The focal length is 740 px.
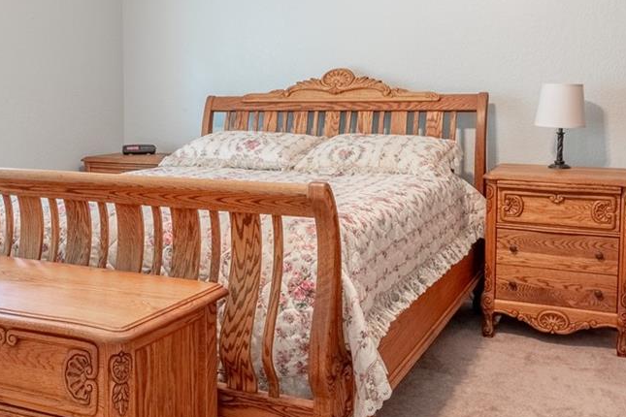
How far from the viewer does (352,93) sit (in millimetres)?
4499

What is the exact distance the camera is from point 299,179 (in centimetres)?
373

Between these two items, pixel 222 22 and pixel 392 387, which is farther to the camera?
pixel 222 22

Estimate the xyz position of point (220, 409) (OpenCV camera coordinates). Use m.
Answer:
(-0.27, 0.56, 2.14)

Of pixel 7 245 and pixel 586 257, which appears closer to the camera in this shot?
pixel 7 245

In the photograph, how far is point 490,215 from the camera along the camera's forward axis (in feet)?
12.9

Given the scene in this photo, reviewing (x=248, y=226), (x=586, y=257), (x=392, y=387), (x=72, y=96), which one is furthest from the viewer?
(x=72, y=96)

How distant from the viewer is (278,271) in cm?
202

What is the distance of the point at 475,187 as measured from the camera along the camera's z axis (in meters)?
4.28

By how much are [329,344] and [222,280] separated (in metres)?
0.38

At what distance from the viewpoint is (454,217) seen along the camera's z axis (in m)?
3.84

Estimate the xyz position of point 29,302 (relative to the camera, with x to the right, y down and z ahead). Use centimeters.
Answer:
(-69, 23, 175)

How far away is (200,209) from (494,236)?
221 cm

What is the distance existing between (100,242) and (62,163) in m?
2.56

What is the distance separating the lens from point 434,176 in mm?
3756

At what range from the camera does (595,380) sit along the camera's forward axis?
3.47 metres

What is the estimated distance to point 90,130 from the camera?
188 inches

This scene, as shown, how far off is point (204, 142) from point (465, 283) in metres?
1.59

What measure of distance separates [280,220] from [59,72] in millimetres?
3057

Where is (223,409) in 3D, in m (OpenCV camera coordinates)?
(-0.26, 0.55, 2.13)

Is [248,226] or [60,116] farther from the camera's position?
[60,116]

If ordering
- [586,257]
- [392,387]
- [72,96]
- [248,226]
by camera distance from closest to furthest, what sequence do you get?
1. [248,226]
2. [392,387]
3. [586,257]
4. [72,96]

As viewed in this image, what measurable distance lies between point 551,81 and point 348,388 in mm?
2633
